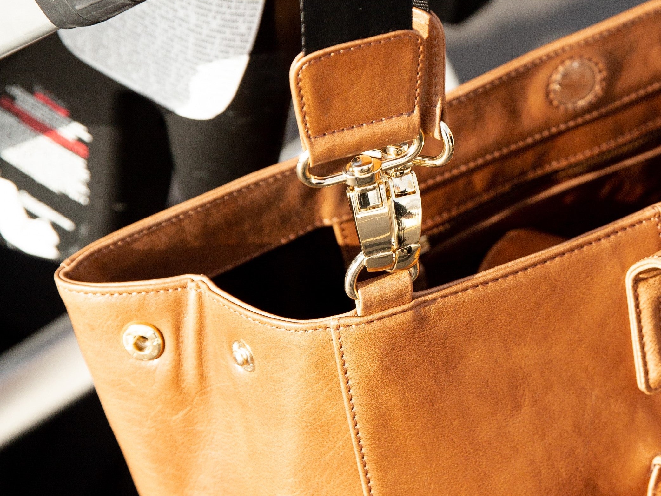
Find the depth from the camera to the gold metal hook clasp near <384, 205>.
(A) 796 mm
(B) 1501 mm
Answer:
A
